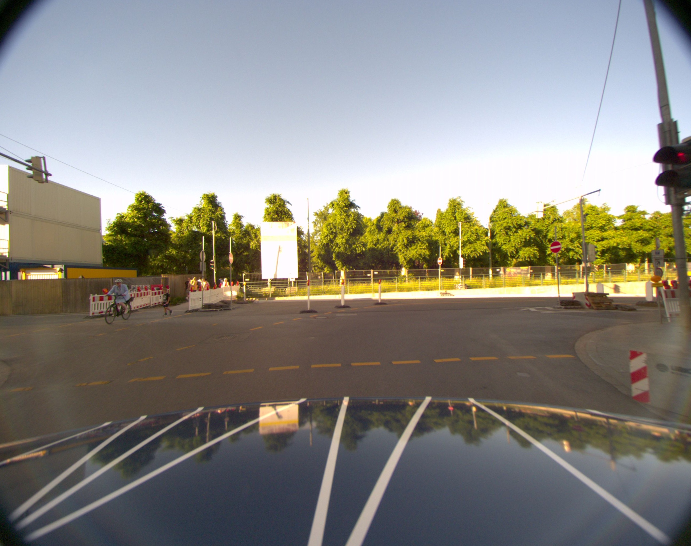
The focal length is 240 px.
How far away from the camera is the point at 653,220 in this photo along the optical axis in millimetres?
36405

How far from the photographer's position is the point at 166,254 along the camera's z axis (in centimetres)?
2975

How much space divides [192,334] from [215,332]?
2.23 feet

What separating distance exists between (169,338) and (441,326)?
28.3ft

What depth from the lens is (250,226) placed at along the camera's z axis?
127 feet

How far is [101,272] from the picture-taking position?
1735 cm

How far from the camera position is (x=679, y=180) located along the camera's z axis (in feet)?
8.69

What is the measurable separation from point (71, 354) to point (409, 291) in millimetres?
18570

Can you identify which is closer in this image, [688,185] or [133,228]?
[688,185]

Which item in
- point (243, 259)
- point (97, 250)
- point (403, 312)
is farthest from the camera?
point (243, 259)

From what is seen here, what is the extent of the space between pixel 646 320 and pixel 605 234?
1298 inches

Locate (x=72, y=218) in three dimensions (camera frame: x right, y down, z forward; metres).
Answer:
(-20.50, -4.30, 18.15)

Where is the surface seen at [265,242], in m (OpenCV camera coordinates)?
(-6.95, -2.85, 20.73)

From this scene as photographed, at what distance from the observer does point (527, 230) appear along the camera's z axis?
2821cm

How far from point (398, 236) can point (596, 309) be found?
59.5 feet

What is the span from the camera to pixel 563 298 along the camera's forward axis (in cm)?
2029

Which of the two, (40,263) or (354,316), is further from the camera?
(40,263)

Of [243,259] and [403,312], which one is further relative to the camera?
[243,259]

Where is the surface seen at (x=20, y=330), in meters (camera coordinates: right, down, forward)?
(-12.59, 2.10, 9.34)

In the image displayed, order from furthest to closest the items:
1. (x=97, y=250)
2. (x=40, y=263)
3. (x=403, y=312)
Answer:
(x=97, y=250) > (x=40, y=263) > (x=403, y=312)

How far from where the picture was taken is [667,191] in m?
2.67

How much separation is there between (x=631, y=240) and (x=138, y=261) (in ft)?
202

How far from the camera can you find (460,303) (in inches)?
652
